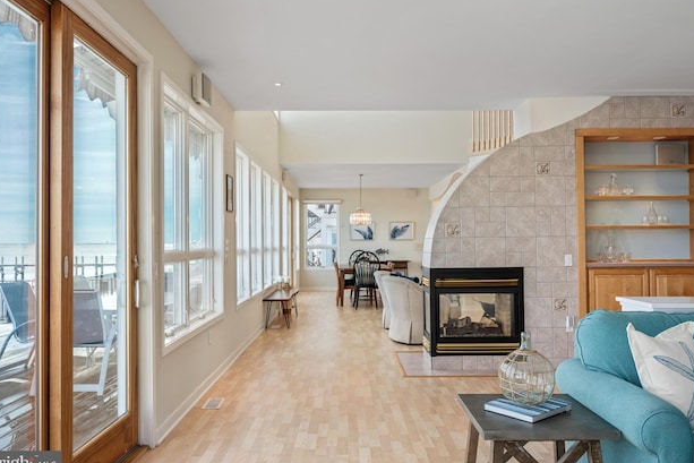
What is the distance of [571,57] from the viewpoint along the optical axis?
12.5 feet

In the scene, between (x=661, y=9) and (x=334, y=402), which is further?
(x=334, y=402)

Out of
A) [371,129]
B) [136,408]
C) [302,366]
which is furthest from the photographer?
[371,129]

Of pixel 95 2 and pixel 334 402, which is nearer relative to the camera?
pixel 95 2

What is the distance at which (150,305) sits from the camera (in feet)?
9.74

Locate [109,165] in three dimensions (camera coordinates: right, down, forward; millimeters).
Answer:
(-1262, -348, 2682)

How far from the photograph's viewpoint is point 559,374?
7.97 ft

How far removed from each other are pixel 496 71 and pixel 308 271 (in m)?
8.93

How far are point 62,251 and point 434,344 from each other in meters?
3.51

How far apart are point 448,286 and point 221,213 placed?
7.36 ft

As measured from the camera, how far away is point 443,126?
8.30 m

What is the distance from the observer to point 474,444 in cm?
226

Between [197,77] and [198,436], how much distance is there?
256cm

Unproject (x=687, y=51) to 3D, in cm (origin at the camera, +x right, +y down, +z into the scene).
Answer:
(250, -132, 373)

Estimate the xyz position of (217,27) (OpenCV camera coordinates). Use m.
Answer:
(-0.83, -1.31, 3.27)

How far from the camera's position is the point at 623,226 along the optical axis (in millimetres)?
4928

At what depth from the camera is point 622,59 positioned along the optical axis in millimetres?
3870

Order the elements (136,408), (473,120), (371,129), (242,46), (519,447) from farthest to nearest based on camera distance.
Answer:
(371,129)
(473,120)
(242,46)
(136,408)
(519,447)

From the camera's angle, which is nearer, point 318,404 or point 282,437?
point 282,437

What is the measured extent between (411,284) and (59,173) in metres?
4.42

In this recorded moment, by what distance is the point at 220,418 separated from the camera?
345 cm

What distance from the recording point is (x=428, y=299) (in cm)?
492

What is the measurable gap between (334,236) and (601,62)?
9.03 metres
